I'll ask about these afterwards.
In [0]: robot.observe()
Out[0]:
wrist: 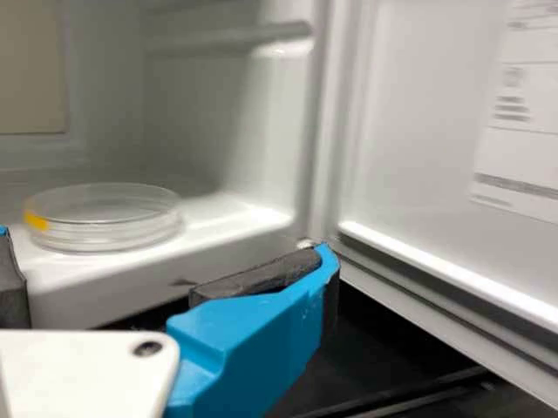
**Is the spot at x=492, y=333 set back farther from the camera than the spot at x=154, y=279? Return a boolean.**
false

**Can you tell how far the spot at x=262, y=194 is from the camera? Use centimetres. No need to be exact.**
Looks like 35 cm.

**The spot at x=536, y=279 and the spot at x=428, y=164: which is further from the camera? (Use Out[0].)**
The spot at x=428, y=164 sits farther back.

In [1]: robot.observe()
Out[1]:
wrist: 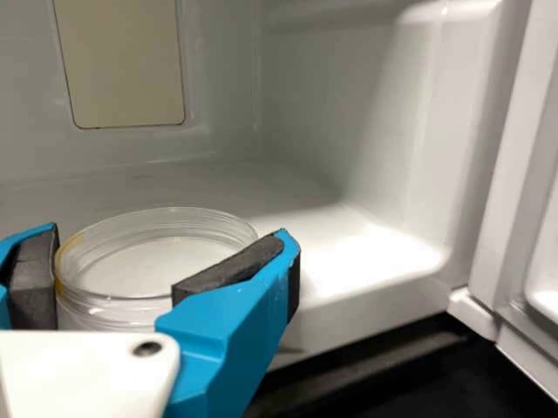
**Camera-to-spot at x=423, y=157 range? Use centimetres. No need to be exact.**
Estimated at 23 cm.

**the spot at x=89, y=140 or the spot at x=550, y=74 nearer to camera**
The spot at x=550, y=74 is closer.

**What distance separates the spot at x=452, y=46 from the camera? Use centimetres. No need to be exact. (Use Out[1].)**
20 cm.

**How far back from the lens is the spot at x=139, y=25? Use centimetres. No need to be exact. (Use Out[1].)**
It's about 37 cm away.

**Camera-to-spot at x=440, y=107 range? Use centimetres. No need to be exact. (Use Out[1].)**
The depth is 21 cm.

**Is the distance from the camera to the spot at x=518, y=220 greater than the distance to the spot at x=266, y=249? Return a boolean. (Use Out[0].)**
false

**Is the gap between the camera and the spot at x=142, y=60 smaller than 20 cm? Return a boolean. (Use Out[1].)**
false

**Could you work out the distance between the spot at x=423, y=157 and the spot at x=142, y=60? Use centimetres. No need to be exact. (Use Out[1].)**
Somewhere around 28 cm.

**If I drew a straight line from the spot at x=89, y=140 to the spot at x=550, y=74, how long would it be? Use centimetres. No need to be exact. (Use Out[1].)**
Roughly 37 cm.

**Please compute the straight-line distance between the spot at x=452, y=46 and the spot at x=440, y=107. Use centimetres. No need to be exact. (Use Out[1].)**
About 3 cm, straight-line.

